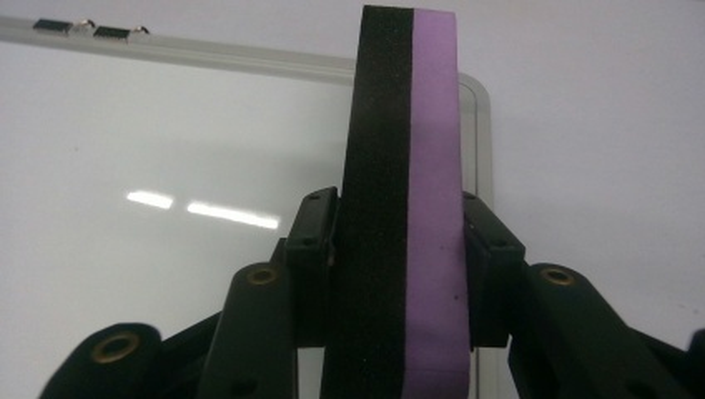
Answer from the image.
Camera distance of the eraser located at (408, 192)? A rough figure will do. Answer: 0.08 meters
Camera distance of the point at (551, 296)? A rough figure will do. Answer: 0.06 meters
Camera distance of the point at (356, 310)? A rough figure will do. Answer: 0.07 meters
Camera distance of the point at (629, 291)? A rough figure will do. Answer: 0.15 meters
Camera distance of the point at (527, 20)? A rough figure will do. Answer: 0.23 meters
Camera distance of the point at (419, 221)? A rough figure will do. Answer: 0.08 meters
For the point at (275, 182) and the point at (255, 77), whose distance to the camera is larger? Answer: The point at (255, 77)
